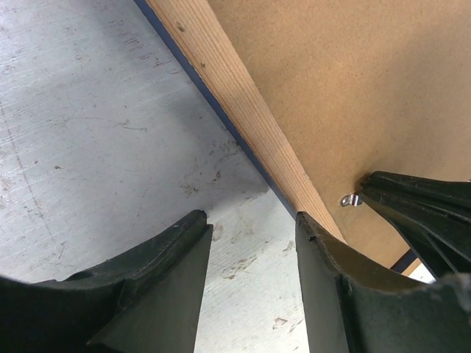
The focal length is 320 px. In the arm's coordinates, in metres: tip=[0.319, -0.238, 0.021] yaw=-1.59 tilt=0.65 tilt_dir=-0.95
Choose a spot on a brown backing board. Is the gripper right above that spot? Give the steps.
Brown backing board: at (394, 86)
Going straight down, the gripper lands at: (236, 202)
Offset right in the image ≈ 0.090 m
Offset up in the image ≈ 0.050 m
Image right, in the arm's axes = (cos(yaw), sin(yaw)) = (cos(-1.59), sin(-1.59)) = (-0.019, -1.000)
Image up, in the arm's axes = (-sin(yaw), cos(yaw)) = (1.000, -0.019)
Move = offset right * image right + offset up * image up = 0.090 * (-0.019, -1.000) + 0.050 * (1.000, -0.019) = (0.048, -0.091) m
Goal = tip + move = (0.319, -0.238) + (0.048, -0.091) = (0.367, -0.329) m
Length of the move = sqrt(0.048^2 + (-0.091)^2) = 0.103 m
Lined up (within 0.02 m)? 0.103 >= 0.02, so no
